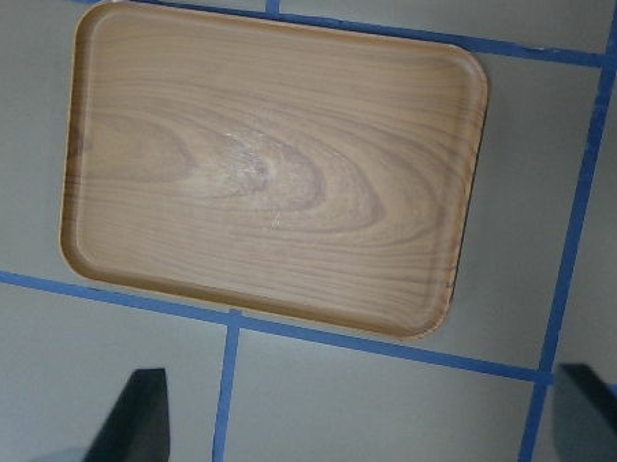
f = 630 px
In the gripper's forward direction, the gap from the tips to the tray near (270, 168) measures 0.330 m.
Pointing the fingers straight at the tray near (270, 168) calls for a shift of 0.043 m left and 0.010 m up.
